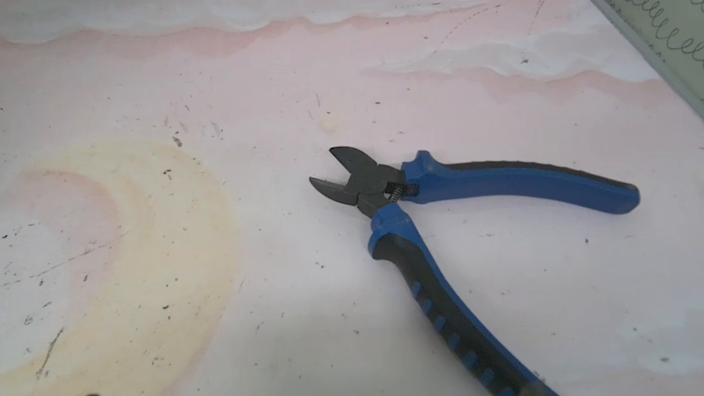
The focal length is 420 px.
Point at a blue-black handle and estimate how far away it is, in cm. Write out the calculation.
Position in the image: (436, 182)
Endpoints: (405, 176), (636, 188)
Span in pixels = √((636 − 405)² + (188 − 176)²) = 231 px
Actual span ≈ 10.8 cm
Distance = focal length × actual span ÷ span in pixels = 420 × 10.8 ÷ 231 = 19.6 cm
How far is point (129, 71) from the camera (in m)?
0.289
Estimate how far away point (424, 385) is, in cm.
16.2
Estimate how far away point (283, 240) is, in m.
0.203
